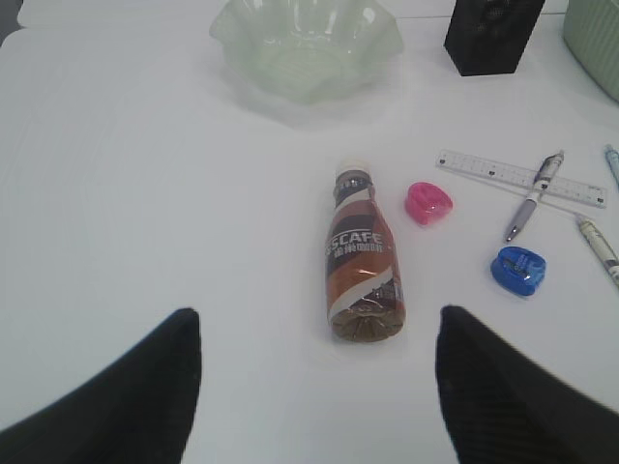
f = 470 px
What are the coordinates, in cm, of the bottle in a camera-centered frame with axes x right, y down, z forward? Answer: [3.8, 4.9, 33.8]
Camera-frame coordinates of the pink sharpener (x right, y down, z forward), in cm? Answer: [11.1, -1.2, 44.4]
